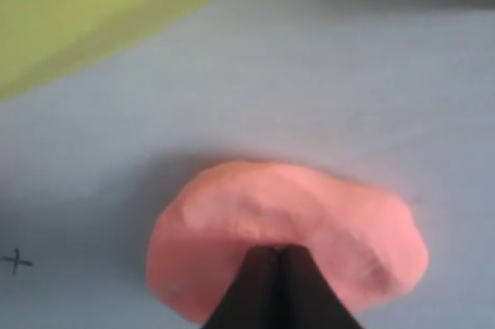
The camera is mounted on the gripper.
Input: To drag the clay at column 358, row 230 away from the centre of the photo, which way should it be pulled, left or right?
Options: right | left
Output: right
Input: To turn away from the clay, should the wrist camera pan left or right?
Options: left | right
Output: left
